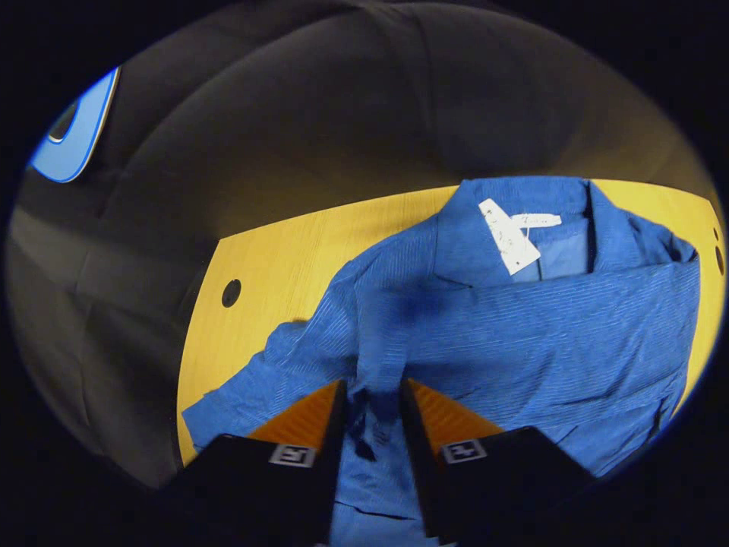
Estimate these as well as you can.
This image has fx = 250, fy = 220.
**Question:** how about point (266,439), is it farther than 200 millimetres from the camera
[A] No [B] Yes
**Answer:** A

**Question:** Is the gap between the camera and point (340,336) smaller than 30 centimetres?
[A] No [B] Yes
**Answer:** B

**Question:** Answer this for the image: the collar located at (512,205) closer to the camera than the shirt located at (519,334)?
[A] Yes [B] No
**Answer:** B

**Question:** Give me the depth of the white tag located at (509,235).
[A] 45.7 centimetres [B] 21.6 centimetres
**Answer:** B

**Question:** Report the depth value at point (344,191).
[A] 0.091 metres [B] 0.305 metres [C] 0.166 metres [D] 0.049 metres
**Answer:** B

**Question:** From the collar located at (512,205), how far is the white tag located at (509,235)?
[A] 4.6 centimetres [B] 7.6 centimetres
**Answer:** A

